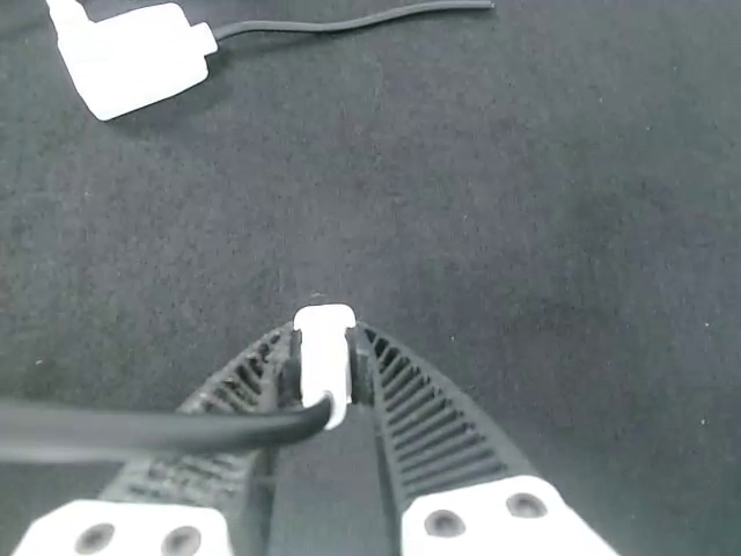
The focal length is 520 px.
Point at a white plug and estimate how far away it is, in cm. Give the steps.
Location: (130, 60)
Opposite edges: (66, 64), (186, 20)
Size in pixels = √((186 - 66)² + (64 - 20)²) = 128 px
Physical size ≈ 4.9 cm
Depth = focal length × physical size / size in pixels = 520 × 4.9 / 128 = 19.9 cm
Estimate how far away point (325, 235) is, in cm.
20.9
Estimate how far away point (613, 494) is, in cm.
19.2
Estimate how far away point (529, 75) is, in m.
0.238
